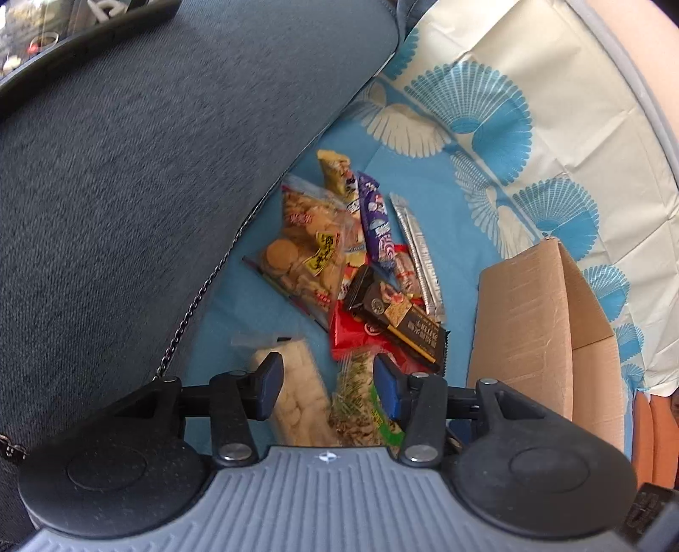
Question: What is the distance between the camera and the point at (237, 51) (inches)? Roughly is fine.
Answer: It's 4 inches away.

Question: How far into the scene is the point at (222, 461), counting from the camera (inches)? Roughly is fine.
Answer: The point at (222, 461) sits about 2 inches away.

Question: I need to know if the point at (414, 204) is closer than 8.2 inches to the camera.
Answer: No

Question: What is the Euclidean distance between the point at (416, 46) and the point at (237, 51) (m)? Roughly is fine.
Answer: Close to 0.46 metres.

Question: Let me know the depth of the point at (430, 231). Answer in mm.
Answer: The point at (430, 231) sits about 403 millimetres away.

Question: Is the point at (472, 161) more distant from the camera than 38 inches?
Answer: No

